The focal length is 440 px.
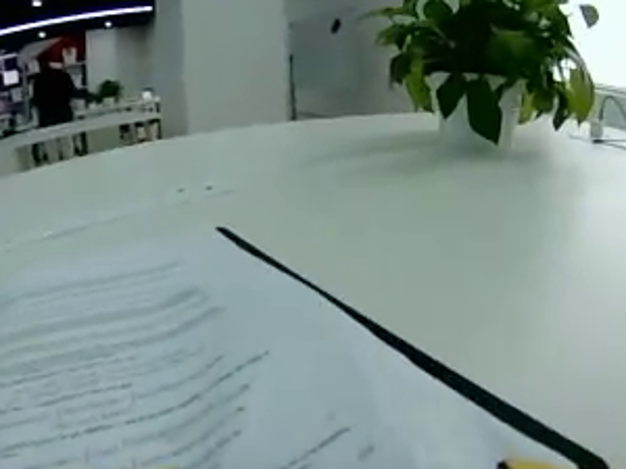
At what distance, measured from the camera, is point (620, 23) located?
1603mm

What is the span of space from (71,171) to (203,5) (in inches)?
85.80

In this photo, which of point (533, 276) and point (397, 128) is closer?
point (533, 276)

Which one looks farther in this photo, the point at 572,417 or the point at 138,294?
the point at 138,294

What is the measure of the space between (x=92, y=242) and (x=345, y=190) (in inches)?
9.90

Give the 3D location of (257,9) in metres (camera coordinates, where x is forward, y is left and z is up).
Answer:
(2.634, 0.381, 1.499)

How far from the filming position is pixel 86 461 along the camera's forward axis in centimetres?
11.7

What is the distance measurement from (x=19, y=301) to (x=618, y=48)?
7.919 ft

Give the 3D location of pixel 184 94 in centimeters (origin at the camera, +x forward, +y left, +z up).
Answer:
(256.0, 79.9, 87.5)

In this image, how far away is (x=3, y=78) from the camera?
146.96 inches

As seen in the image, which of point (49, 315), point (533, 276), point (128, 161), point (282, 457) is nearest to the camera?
point (282, 457)

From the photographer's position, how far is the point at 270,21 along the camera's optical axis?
8.899ft

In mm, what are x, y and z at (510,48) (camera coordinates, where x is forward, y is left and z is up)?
(511, -258, 256)

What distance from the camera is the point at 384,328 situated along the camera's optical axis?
20.7 centimetres

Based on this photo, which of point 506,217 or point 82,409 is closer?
point 82,409

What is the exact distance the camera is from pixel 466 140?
0.672m

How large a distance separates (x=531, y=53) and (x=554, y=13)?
0.540ft

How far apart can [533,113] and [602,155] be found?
18.1 cm

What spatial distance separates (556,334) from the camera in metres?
0.190

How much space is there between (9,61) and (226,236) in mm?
5151

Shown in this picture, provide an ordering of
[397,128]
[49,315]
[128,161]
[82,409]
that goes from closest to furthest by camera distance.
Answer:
1. [82,409]
2. [49,315]
3. [128,161]
4. [397,128]

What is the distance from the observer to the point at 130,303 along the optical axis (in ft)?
0.725

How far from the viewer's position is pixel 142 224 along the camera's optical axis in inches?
15.11
